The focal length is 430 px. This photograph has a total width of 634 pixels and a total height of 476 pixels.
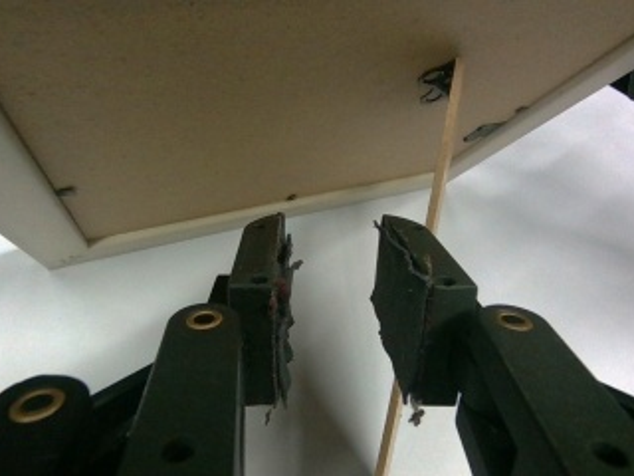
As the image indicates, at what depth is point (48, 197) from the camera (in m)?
0.136

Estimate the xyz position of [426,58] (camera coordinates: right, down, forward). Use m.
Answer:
(0.034, -0.056, 0.137)

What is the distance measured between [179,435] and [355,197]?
8.75 inches

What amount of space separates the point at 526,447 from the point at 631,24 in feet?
0.559

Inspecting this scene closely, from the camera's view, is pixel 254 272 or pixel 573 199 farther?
pixel 573 199

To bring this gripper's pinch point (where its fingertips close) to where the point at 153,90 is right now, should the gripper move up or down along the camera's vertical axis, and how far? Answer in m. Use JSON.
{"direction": "up", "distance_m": 0.045}

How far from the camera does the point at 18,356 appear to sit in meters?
0.183

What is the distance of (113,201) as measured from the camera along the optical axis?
164 millimetres

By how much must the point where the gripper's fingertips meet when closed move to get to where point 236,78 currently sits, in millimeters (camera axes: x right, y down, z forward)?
(-25, -51, 1)

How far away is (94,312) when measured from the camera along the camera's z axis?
20.2 cm

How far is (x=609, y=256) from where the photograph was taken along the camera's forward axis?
0.295 meters

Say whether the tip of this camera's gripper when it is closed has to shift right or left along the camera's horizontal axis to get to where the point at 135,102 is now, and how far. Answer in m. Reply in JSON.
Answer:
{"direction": "left", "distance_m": 0.051}

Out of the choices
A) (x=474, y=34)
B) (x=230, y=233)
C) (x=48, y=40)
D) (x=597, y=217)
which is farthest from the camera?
(x=597, y=217)

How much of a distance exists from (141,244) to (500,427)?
0.195 m

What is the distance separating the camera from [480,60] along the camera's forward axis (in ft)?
0.489

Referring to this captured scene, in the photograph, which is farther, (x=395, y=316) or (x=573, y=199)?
(x=573, y=199)

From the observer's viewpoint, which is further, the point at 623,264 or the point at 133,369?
the point at 623,264

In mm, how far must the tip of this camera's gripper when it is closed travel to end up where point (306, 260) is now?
132

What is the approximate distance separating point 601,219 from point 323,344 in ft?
0.760

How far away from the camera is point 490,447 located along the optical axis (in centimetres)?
6.6

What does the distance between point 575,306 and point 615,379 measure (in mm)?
44

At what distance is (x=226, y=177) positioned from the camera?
0.585 ft

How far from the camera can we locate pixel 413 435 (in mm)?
199

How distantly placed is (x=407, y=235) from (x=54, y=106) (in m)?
0.089

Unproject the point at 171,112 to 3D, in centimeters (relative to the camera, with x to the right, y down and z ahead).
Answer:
(-4.1, -3.6, 11.9)

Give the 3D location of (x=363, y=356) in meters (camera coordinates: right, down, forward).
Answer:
(0.023, 0.059, 0.218)

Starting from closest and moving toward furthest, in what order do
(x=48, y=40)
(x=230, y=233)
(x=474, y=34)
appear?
(x=48, y=40) < (x=474, y=34) < (x=230, y=233)
